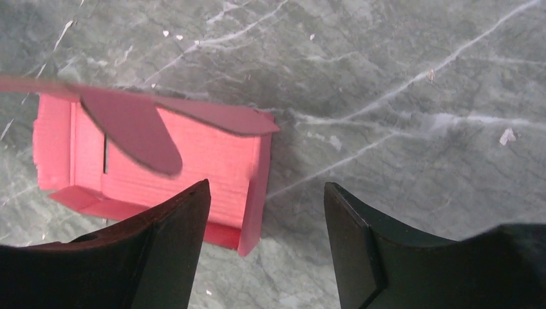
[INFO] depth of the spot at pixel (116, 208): 19.6 centimeters
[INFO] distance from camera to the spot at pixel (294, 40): 16.4 centimeters
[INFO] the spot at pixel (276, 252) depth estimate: 17.9 centimeters
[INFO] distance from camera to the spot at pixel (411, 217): 15.6 centimeters
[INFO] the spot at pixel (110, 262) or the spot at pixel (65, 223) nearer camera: the spot at pixel (110, 262)
